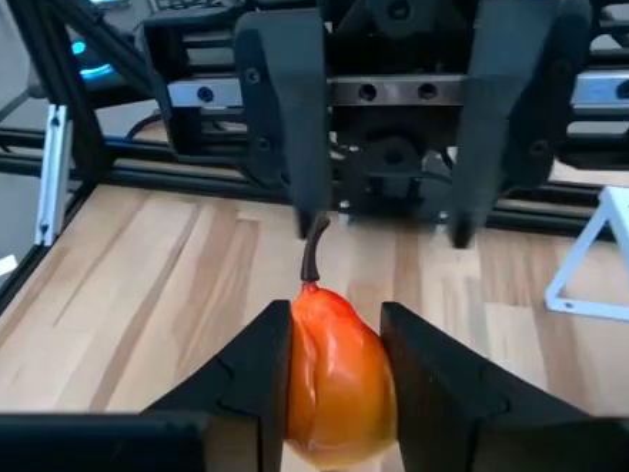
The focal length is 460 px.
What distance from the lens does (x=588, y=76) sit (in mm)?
144

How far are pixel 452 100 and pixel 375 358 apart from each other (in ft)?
0.315

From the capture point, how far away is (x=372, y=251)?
0.489m

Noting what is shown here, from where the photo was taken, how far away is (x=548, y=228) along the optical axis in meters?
0.507

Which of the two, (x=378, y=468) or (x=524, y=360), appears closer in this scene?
(x=378, y=468)

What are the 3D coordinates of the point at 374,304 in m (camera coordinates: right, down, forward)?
(0.056, 0.065, 0.441)

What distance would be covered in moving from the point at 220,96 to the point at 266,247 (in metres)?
0.329

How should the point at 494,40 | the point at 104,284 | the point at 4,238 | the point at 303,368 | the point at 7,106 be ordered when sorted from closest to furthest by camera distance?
the point at 303,368
the point at 494,40
the point at 104,284
the point at 4,238
the point at 7,106

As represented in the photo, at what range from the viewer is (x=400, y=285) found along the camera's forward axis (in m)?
0.457

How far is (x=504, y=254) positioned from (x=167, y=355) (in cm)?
34.9

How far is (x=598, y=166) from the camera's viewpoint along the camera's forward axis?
16.4 cm

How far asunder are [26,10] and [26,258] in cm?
24.1

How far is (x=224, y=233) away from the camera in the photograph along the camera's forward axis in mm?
504

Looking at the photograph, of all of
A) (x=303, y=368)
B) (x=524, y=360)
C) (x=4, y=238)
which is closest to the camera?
(x=303, y=368)

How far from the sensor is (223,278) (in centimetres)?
45.9

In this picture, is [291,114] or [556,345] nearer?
[291,114]

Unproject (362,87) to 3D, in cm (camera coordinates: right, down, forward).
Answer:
(1.6, -4.9, 15.5)

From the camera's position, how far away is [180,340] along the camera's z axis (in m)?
0.408

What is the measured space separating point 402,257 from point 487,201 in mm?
351

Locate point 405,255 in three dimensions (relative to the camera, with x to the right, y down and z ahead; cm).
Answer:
(9.4, 2.1, 48.5)

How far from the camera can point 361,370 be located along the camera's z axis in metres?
0.089

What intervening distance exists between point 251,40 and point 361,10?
1.48 inches

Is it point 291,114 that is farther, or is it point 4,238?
point 4,238
